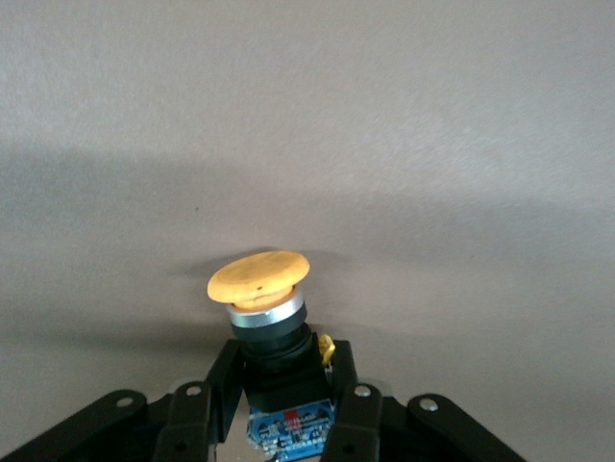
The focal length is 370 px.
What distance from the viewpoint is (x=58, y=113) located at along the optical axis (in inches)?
5.78

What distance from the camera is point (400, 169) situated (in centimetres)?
16.5

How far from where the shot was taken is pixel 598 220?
17.9 centimetres

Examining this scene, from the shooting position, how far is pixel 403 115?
0.528 feet

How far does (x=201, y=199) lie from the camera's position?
158 mm

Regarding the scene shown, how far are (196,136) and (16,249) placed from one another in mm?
89

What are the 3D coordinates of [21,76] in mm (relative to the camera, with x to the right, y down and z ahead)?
(-112, -61, 143)

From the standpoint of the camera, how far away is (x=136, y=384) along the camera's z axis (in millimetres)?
169

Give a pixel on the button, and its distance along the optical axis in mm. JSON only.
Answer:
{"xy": [271, 328], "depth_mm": 131}

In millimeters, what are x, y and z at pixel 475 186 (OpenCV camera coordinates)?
(75, -22, 169)

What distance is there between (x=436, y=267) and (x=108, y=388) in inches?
6.33

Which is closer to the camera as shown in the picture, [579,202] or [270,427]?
[270,427]

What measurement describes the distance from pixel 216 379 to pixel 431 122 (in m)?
0.135

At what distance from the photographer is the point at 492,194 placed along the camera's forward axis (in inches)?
6.73

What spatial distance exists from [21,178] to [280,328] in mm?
121

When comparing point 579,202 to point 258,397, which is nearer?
point 258,397

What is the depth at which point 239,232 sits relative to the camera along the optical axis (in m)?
0.162
